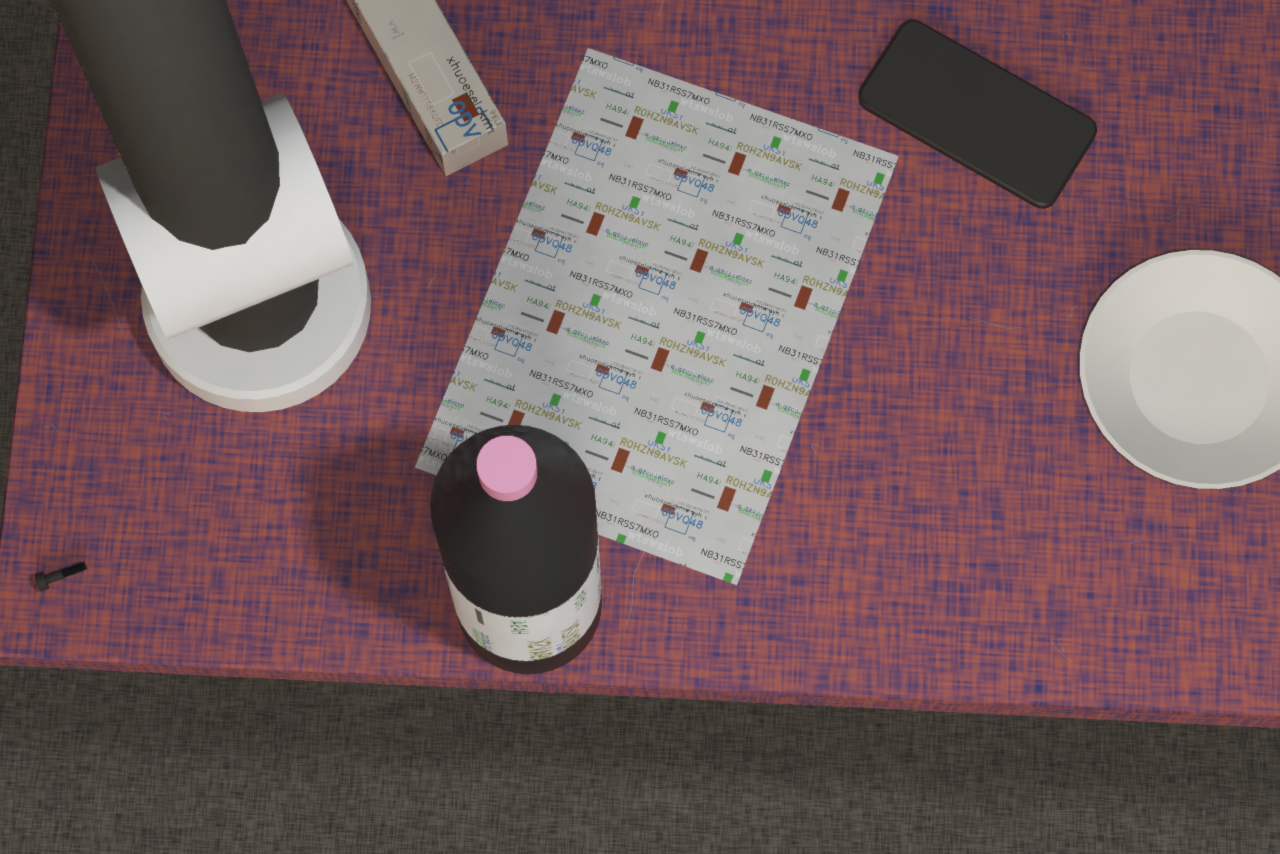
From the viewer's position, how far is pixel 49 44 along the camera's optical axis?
2.723m

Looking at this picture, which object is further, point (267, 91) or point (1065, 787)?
point (1065, 787)

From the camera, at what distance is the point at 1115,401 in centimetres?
182.9

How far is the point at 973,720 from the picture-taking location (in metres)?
2.546

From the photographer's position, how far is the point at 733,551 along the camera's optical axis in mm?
1815

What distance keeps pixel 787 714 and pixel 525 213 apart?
0.796 meters

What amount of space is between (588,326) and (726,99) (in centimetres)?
17.5

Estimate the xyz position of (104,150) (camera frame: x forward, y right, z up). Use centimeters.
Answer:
(188.9, -33.9, 17.5)

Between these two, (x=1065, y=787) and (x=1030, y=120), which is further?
(x=1065, y=787)

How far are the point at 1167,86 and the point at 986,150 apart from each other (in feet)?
0.416

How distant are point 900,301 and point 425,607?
0.351 meters

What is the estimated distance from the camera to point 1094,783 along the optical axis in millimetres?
2530

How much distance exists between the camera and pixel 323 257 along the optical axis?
168.3cm

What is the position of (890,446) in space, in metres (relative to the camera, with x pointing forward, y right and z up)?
(1.834, 0.154, -0.012)

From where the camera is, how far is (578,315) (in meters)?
1.857

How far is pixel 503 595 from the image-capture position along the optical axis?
159.6 centimetres
